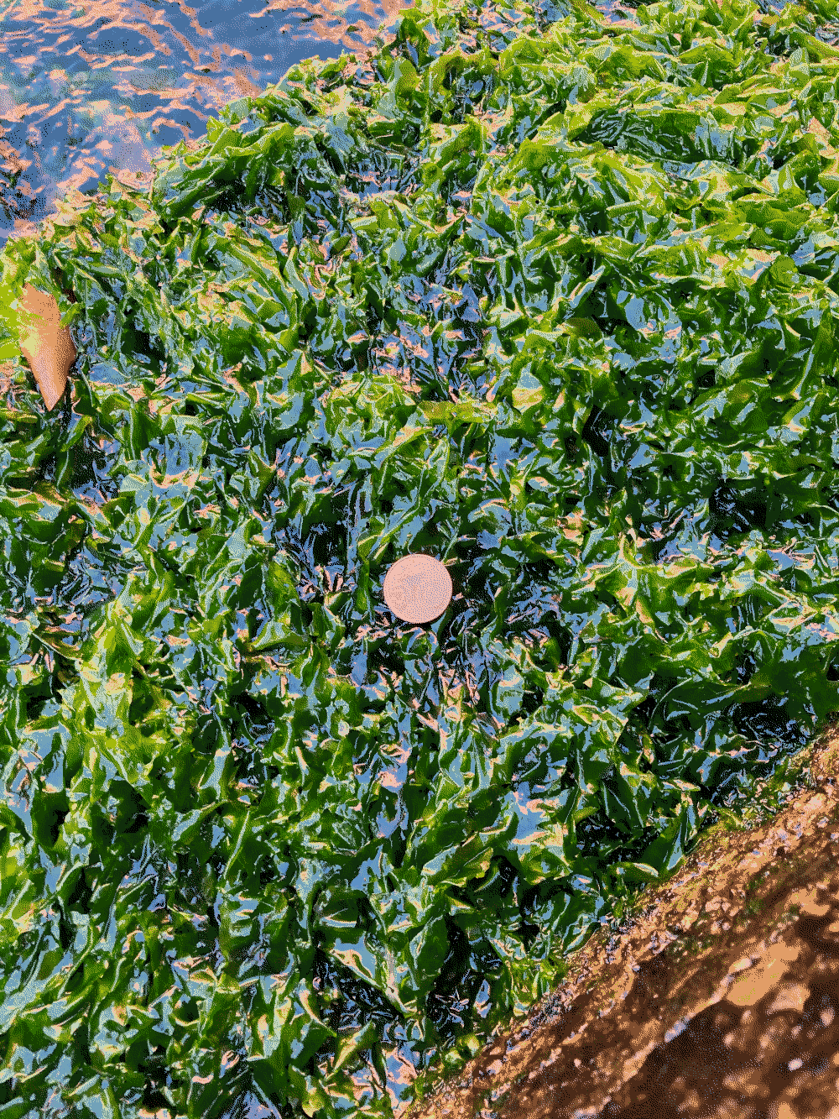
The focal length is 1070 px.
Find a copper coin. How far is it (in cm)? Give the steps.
Pixel: (418, 588)
Edges: (412, 554), (423, 624)
Apparent span = √((423 - 412)² + (624 - 554)²) = 71 px
Real span ≈ 2.4 cm
Depth = focal length × real span / apparent span = 1070 × 2.4 / 71 = 36.2 cm
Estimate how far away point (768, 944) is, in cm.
32.1
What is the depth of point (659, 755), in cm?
35.3
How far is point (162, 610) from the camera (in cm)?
35.3
